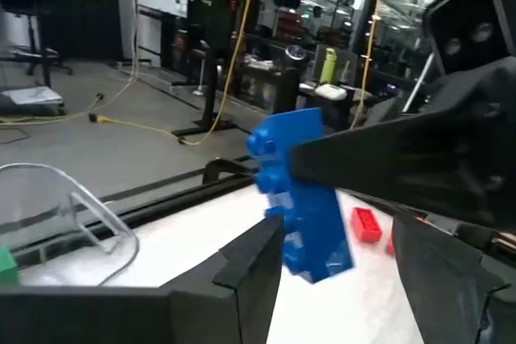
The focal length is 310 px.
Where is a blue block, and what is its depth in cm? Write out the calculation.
Location: (299, 195)
Edge pixels: (280, 114), (316, 282)
Size in the image = √((316 - 280)² + (282 - 114)²) = 172 px
True size ≈ 6.4 cm
Distance from the camera = focal length · true size / size in the image = 310 · 6.4 / 172 = 11.5 cm
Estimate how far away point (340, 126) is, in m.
2.165
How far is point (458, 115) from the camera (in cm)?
11.1
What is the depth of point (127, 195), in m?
1.862
